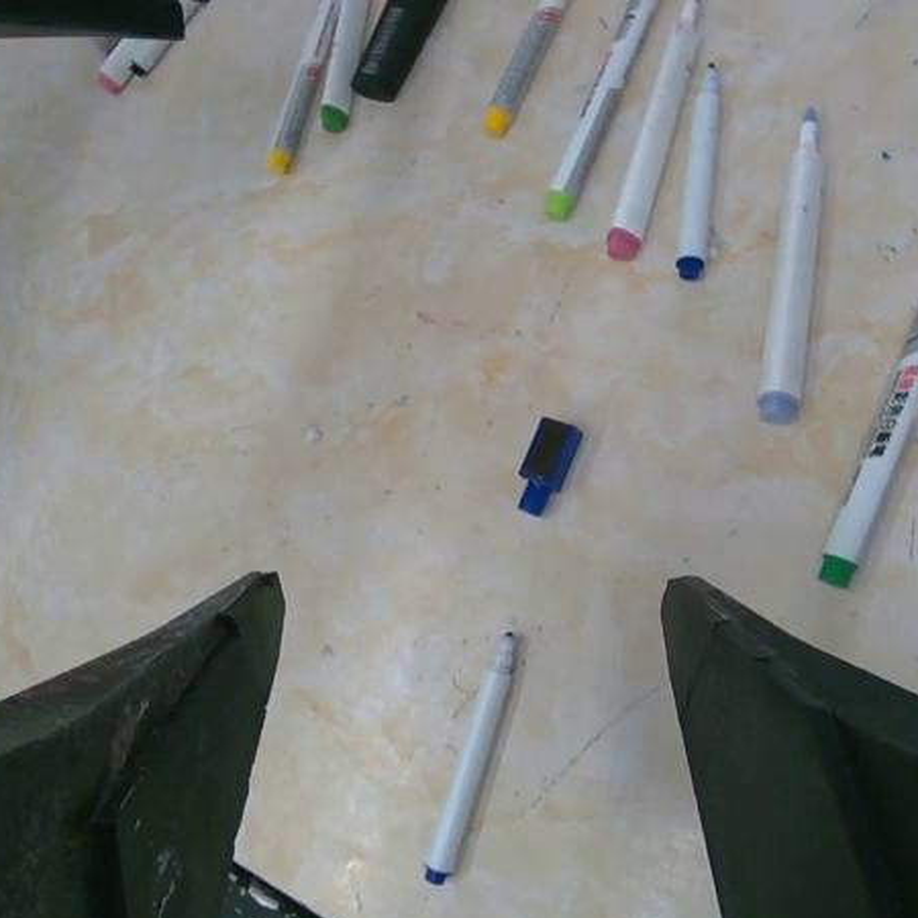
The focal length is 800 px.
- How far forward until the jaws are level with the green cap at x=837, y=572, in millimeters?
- ~50 millimeters.
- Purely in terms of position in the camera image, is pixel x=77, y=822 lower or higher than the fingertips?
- Lower.
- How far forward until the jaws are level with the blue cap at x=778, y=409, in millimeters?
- ~99 millimeters.
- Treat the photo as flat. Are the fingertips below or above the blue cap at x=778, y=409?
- Below.
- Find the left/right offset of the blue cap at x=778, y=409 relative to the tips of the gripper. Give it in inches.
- 3.6 inches to the right.
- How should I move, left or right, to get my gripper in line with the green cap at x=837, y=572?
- Right.
